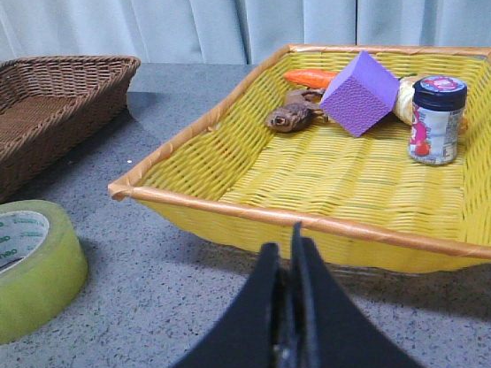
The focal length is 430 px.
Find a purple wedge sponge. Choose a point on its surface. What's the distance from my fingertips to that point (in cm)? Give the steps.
Where the fingertips would meet: pixel (291, 274), depth: about 11.7 cm
Purple wedge sponge: pixel (360, 95), depth: about 46.6 cm
Forward = object depth - fingertip depth = 46.6 - 11.7 = 34.9 cm
Right of the fingertips: about 8.3 cm
Down from the fingertips: about -9.6 cm
Distance = sqrt(forward^2 + right^2 + down^2) = sqrt(34.9^2 + 8.3^2 + (-9.6)^2) = 37.1 cm
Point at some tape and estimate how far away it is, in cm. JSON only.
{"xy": [44, 267], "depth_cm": 31.6}
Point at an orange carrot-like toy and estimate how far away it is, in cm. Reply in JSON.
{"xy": [315, 79], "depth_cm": 56.0}
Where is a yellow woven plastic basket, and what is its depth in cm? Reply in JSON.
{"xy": [233, 180], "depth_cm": 43.8}
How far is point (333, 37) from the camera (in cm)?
71.8
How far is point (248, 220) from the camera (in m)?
0.290
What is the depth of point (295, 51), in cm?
60.3
